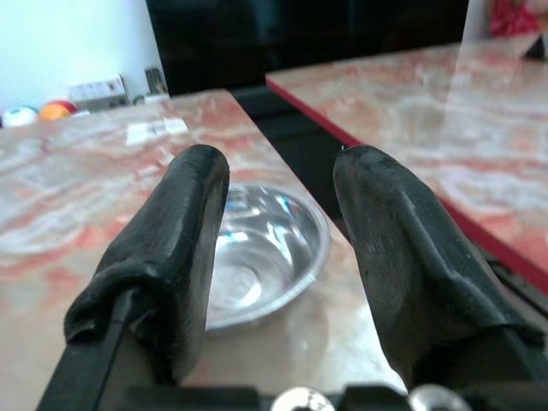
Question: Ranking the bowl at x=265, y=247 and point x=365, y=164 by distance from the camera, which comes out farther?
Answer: the bowl at x=265, y=247

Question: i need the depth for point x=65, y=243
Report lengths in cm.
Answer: 33.6 cm

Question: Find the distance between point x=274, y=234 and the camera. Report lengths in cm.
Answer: 29.1 cm

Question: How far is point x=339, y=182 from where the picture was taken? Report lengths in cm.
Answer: 10.1 cm

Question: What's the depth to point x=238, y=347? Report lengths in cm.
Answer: 22.0 cm

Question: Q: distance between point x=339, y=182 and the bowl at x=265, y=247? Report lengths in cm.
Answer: 20.2 cm

